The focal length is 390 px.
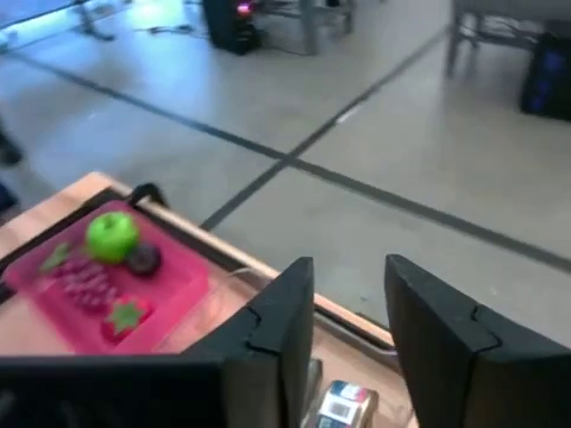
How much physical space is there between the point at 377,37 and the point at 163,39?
7.043 feet

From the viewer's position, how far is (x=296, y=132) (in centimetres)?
245.4

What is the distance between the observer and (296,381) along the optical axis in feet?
0.24

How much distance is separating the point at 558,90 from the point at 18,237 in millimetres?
2630

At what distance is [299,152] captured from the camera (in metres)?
2.30

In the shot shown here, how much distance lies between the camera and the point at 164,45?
3.86 metres

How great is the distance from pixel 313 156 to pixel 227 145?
1.843 ft

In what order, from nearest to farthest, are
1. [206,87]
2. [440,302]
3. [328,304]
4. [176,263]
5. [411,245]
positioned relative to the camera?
[440,302] < [328,304] < [176,263] < [411,245] < [206,87]

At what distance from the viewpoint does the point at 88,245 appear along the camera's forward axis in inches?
24.76

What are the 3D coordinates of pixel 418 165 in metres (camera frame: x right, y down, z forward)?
(0.729, -0.265, 2.071)

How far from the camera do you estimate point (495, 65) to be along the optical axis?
2771mm

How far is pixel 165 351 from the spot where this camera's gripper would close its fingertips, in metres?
0.51

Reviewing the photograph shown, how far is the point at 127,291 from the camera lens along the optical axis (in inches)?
23.94

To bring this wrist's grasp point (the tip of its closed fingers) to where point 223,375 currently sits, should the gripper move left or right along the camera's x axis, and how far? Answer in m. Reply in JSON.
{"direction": "left", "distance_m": 0.026}

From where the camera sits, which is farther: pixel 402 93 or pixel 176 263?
pixel 402 93

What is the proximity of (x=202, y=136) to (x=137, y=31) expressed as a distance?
2483 millimetres

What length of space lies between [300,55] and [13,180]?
2283 millimetres

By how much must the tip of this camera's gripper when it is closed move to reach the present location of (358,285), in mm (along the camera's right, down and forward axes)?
(280, 275, 1457)

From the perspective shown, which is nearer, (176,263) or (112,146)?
(176,263)

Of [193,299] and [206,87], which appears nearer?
[193,299]

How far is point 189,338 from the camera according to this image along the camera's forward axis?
547 millimetres

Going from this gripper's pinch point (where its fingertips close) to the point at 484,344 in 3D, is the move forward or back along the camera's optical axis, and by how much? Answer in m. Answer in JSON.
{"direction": "back", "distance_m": 0.049}

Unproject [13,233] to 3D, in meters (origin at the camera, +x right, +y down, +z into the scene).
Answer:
(-0.495, 0.036, 0.751)

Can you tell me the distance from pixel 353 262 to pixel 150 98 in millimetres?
2230

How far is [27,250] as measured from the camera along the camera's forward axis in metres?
0.70

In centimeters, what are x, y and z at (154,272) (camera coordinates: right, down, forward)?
(-19.9, 9.0, 61.3)

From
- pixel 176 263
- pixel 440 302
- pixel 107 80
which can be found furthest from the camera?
pixel 107 80
